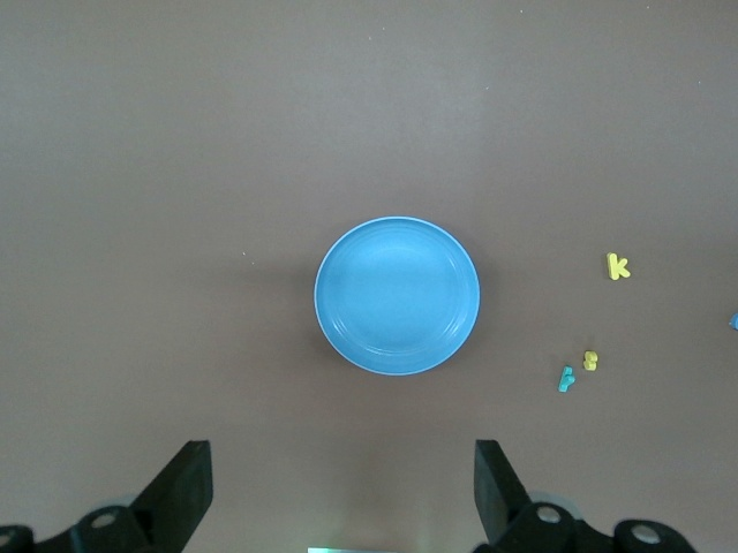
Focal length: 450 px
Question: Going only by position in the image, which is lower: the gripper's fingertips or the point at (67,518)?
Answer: The point at (67,518)

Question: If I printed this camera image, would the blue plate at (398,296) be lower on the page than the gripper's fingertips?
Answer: No

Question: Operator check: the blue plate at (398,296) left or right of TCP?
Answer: Right

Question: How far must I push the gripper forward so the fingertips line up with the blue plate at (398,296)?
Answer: Around 39.2 centimeters

